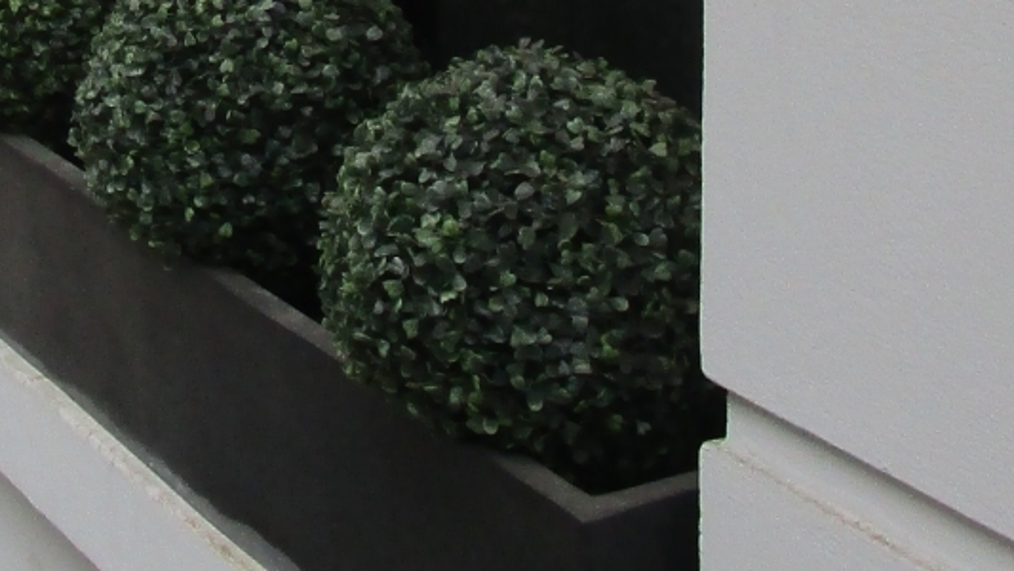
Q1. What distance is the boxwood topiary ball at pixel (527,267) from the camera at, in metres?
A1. 2.87m

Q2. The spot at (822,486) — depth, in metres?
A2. 2.80m

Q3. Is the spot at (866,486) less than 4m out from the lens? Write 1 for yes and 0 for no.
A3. 1

